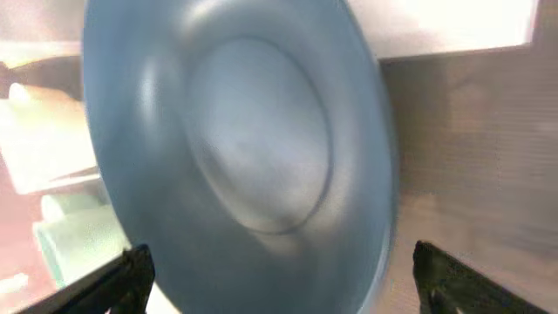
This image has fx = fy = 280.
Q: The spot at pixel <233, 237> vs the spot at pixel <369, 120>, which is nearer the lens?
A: spot at pixel <369, 120>
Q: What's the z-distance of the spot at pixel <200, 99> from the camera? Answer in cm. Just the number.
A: 18.5
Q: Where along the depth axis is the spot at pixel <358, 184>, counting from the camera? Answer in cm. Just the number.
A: 12.9
